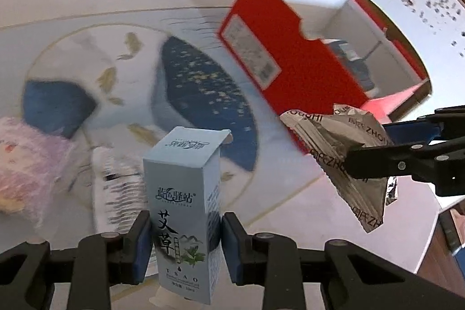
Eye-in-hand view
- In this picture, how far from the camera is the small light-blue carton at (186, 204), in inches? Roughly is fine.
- 5 inches
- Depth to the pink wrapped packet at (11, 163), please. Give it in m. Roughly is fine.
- 0.20 metres
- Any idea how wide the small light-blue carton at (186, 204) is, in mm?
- 28 millimetres
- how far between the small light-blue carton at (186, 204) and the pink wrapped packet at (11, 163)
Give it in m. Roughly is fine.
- 0.14 metres
